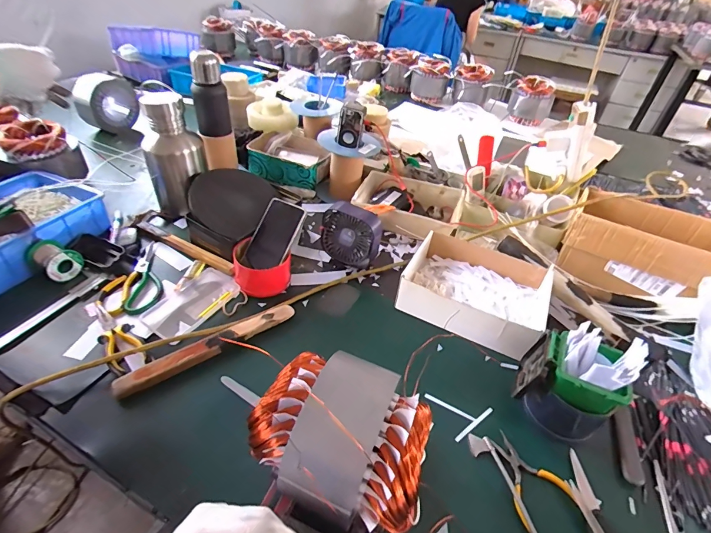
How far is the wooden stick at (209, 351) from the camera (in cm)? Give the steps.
Endpoints: (112, 393), (292, 307)
True size ≈ 31.2 cm
Size in pixels = sqrt((292 - 112)^2 + (393 - 307)^2) = 199 px
Focal length ≈ 380 px
Depth = focal length * true size / size in pixels = 380 * 31.2 / 199 = 59.6 cm
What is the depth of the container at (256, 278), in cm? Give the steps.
Endpoints: (251, 237), (251, 297)
True size ≈ 11.0 cm
Size in pixels = 297 - 237 = 60 px
Depth = focal length * true size / size in pixels = 380 * 11.0 / 60 = 69.7 cm
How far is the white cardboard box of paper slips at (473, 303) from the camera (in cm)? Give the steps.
Endpoints: (401, 275), (547, 320)
True size ≈ 28.0 cm
Size in pixels = sqrt((547 - 401)^2 + (320 - 275)^2) = 153 px
Depth = focal length * true size / size in pixels = 380 * 28.0 / 153 = 69.5 cm
